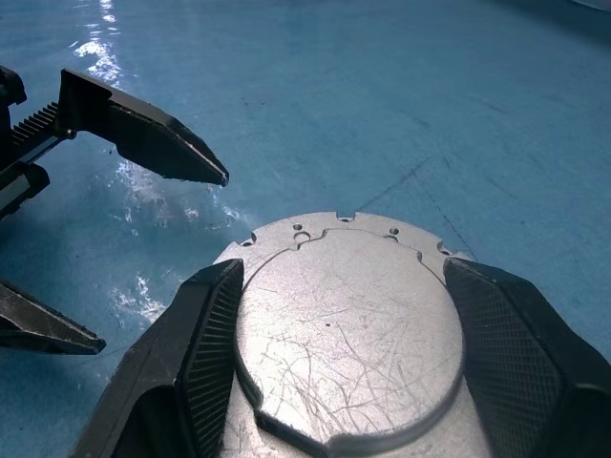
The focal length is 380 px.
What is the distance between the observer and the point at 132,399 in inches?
2.31

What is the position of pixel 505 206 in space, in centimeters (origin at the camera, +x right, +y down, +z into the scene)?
(10.0, -1.2, 18.4)

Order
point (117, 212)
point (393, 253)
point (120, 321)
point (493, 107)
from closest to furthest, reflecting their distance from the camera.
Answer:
point (393, 253) → point (120, 321) → point (117, 212) → point (493, 107)

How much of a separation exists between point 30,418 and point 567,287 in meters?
0.194

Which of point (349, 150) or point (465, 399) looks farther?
point (349, 150)

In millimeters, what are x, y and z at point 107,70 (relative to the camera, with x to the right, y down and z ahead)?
(-151, -126, 291)

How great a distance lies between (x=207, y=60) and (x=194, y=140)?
0.192 m

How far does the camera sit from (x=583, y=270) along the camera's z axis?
0.510 feet

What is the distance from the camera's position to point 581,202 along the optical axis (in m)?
0.188

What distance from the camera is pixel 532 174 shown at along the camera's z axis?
0.676 feet

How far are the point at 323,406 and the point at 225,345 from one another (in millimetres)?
24

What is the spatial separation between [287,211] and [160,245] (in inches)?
2.32

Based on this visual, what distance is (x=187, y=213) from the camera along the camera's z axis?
17.7 cm

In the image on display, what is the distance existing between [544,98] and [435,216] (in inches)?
6.59

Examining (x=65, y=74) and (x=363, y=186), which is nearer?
(x=65, y=74)

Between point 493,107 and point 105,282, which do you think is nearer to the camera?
point 105,282

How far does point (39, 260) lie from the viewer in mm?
156

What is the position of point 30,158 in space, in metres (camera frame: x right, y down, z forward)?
(-0.109, -0.029, 0.149)

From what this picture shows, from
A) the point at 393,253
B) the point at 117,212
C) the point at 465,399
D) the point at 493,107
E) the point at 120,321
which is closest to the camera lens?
the point at 465,399

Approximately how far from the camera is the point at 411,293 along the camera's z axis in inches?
3.84

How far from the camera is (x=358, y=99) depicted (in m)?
0.258

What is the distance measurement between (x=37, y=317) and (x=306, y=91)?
0.718 feet

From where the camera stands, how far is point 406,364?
8.4 centimetres
